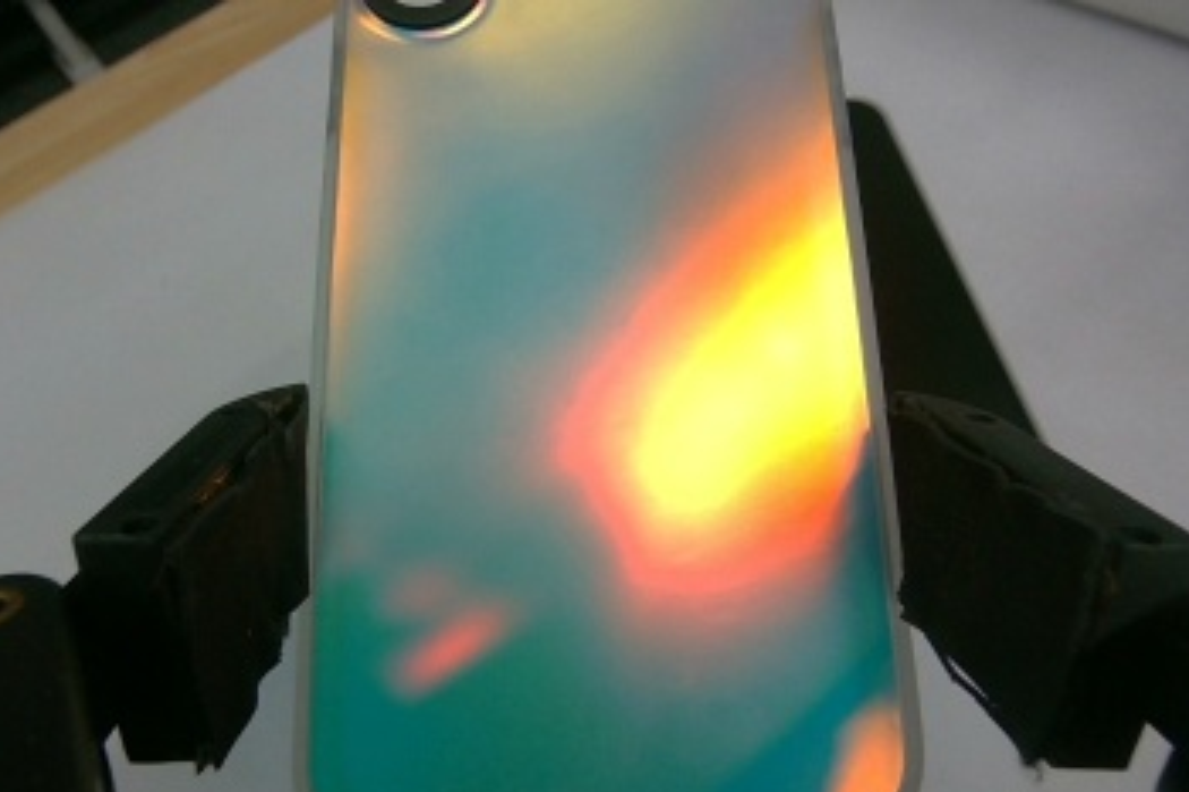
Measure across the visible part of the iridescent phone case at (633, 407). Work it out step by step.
Actual span ≈ 6.4 cm
Opposite edges: (314, 407), (878, 407)
Span in the image = 878 - 314 = 564 px
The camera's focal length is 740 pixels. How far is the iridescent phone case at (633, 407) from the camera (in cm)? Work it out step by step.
Distance from the camera = focal length * actual span / span in the image = 740 * 6.4 / 564 = 8.4 cm
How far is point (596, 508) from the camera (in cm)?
8.0
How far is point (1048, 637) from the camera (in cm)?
6.5
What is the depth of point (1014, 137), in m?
0.253
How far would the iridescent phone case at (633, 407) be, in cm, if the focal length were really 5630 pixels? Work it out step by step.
Distance from the camera = focal length * actual span / span in the image = 5630 * 6.4 / 564 = 63.9 cm
